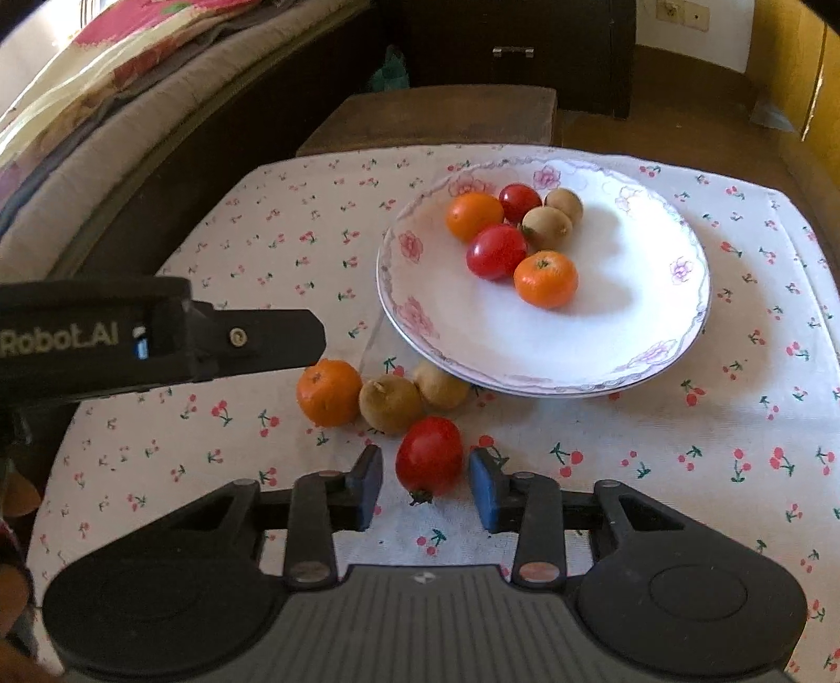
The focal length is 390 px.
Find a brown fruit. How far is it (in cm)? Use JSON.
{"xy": [389, 402], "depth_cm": 17.9}
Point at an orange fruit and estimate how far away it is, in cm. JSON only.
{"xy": [331, 385], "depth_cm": 18.4}
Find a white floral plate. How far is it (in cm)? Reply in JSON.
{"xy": [637, 311], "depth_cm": 19.2}
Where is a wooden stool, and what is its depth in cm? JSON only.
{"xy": [439, 114], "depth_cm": 36.3}
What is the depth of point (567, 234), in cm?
21.2
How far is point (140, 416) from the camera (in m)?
0.231
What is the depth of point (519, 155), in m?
0.288
